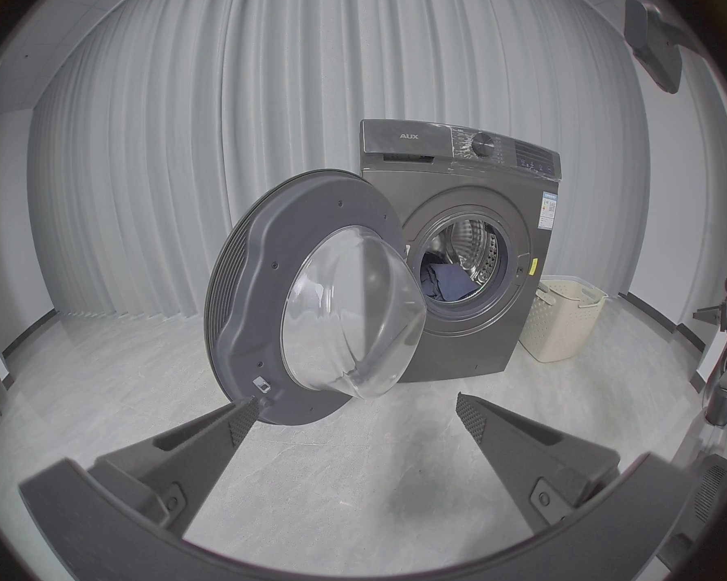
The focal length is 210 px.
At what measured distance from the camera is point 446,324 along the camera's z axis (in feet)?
2.142

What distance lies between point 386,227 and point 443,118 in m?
0.898

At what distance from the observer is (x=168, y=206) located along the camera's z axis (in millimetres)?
864

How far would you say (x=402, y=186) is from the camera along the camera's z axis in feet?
1.555

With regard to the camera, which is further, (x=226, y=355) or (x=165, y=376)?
(x=165, y=376)

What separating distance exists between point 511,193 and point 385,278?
18.21 inches

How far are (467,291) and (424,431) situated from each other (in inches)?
19.41

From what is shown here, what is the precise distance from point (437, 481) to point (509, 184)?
32.37 inches

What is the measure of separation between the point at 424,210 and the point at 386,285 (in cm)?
28.9

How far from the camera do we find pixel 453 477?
17.42 inches

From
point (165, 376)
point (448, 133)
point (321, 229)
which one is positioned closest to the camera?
point (321, 229)

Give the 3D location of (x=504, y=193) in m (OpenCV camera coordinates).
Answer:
(0.376, -0.259, 0.475)

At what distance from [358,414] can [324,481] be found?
245 mm

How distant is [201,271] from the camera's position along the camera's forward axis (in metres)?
1.061

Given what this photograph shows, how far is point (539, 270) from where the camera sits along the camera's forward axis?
22.57 inches

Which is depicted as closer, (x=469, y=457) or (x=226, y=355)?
(x=226, y=355)

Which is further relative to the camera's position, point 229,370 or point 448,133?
point 448,133

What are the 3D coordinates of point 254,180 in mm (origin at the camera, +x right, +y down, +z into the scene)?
(-537, -554, 903)

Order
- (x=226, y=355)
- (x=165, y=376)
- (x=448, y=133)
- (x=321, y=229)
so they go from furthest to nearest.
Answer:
1. (x=165, y=376)
2. (x=448, y=133)
3. (x=321, y=229)
4. (x=226, y=355)

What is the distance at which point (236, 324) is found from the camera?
204 mm

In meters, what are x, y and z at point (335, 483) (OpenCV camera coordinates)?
(-0.069, 0.523, 0.444)

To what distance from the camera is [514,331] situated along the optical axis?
67.5 cm

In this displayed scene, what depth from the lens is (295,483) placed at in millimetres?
431
